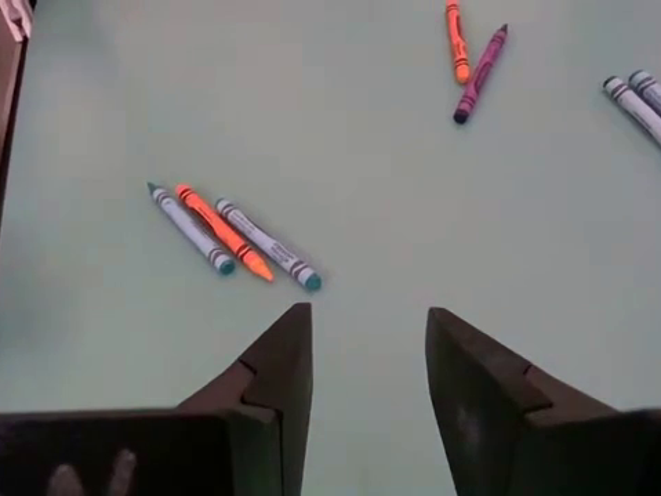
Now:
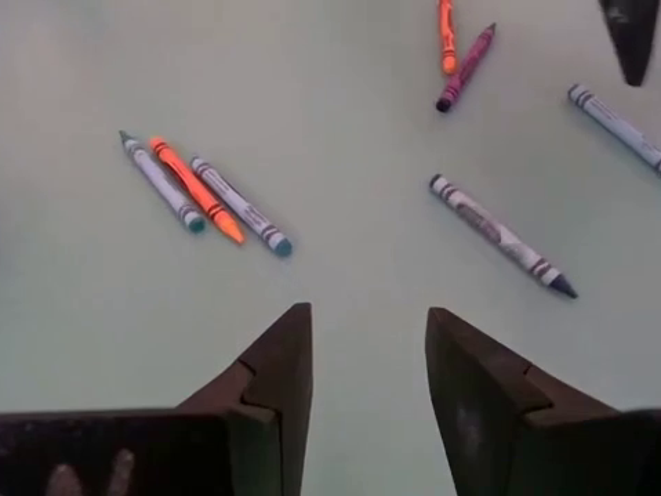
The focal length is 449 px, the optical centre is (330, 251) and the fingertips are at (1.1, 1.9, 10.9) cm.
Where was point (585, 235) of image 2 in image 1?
[617, 241]
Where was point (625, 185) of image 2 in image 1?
out of view
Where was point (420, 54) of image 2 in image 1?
[432, 66]
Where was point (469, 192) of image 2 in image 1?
[493, 206]
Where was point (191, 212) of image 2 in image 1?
[220, 255]
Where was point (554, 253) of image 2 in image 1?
[583, 262]
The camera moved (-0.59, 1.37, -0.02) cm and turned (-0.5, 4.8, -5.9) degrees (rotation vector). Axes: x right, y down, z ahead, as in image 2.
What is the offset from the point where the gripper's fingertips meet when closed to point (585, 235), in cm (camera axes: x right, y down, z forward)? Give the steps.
In image 1: (617, 241)
Lens distortion: small
Without the rotation = (617, 241) rotated by (0.5, -4.8, 5.9) degrees = (566, 264)
Parallax in y = 264 − 235 = 29 px
Pixels from centre = 264 − 251 = 13 px
Depth = (focal length × move down − pixels from centre × move ahead) ÷ parallax = (449 × 1.37 − 13 × (-0.02)) ÷ 29 = (615.13 − (-0.26)) ÷ 29 = 615.39 ÷ 29 = 21.2 cm
Right of the camera ≈ 12.2 cm
Down from the camera ≈ -0.8 cm
From the fingertips = (right, down, depth) − fingertips = (12.2, -0.8, 21.2) − (1.1, 1.9, 10.9) = (11.1, -2.7, 10.3) cm
Is that point where the fingertips would close? no
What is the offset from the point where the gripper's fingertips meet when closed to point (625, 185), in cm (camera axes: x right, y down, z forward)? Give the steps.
In image 1: out of view, so can't triangulate
Estimated depth ≈ 23.5 cm
Right of the camera ≈ 15.6 cm
Down from the camera ≈ -3.5 cm
From the fingertips = (right, down, depth) − fingertips = (15.6, -3.5, 23.5) − (1.1, 1.9, 10.9) = (14.5, -5.4, 12.6) cm
Is that point where the fingertips would close? no
